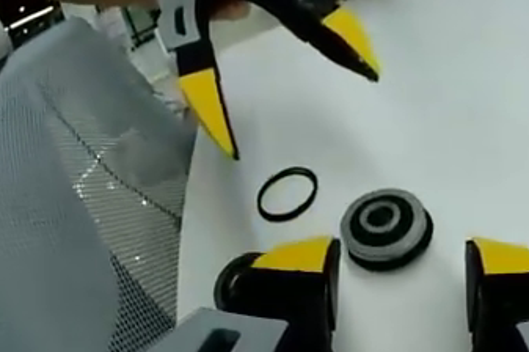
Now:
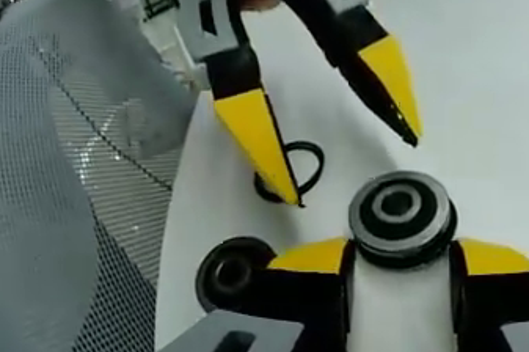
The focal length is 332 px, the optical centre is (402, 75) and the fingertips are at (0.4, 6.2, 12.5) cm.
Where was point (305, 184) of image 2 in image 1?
[301, 206]
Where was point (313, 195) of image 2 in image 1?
[308, 214]
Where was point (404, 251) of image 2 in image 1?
[388, 256]
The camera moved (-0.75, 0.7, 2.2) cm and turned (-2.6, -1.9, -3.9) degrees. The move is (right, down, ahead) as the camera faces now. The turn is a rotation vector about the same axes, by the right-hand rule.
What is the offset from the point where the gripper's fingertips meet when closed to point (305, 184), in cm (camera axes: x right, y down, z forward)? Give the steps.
Same point in image 1: (301, 206)
Lens distortion: too large to triangulate
Estimated depth ≈ 16.4 cm
Right of the camera ≈ -5.1 cm
Down from the camera ≈ 5.8 cm
From the fingertips = (right, down, depth) - fingertips = (-5.1, 5.8, 16.4) - (0.4, 6.2, 12.5) = (-5.5, -0.4, 3.9) cm
Between the fingers? no
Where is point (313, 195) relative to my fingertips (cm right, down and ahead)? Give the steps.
Same point in image 1: (308, 214)
Lens distortion: too large to triangulate
Estimated depth ≈ 15.8 cm
Right of the camera ≈ -4.6 cm
Down from the camera ≈ 6.1 cm
From the fingertips = (right, down, depth) - fingertips = (-4.6, 6.1, 15.8) - (0.4, 6.2, 12.5) = (-5.0, -0.1, 3.3) cm
Between the fingers? no
